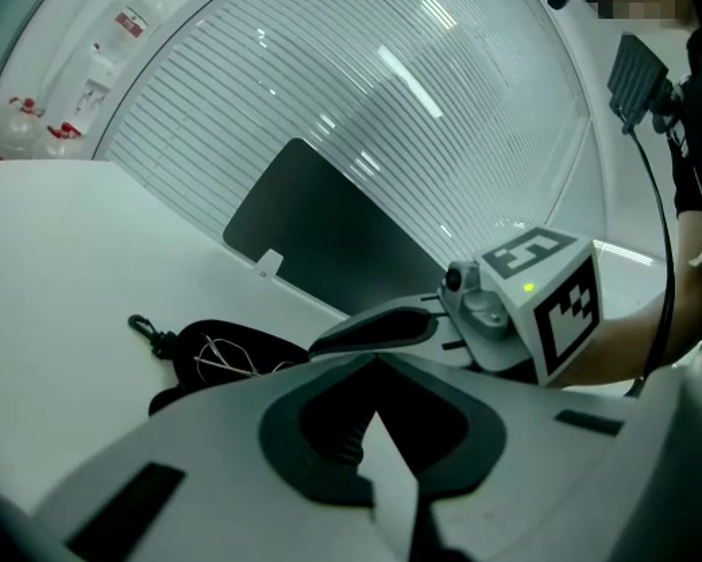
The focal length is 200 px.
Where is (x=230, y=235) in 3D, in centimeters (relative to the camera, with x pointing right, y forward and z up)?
(-21.6, 33.3, 7.6)

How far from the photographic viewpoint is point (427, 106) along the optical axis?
345mm

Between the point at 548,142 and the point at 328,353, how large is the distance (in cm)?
102.7

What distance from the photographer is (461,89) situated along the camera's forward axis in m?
0.341

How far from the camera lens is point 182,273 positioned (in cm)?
22.8

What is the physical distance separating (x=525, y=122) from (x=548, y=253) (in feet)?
2.562

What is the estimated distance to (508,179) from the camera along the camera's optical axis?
48.0 cm

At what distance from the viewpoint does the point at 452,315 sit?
4.78 inches

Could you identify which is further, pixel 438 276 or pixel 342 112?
pixel 438 276

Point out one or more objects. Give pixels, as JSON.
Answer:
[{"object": "glasses case", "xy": [259, 349]}]

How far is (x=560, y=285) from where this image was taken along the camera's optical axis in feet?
0.202

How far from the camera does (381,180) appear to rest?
0.395 m

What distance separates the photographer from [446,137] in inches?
15.27

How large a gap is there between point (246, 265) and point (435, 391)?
37.8cm

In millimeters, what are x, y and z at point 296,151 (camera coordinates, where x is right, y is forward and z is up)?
(-97, 302, 215)

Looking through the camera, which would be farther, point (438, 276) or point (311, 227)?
point (438, 276)

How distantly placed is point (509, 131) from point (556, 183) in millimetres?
420
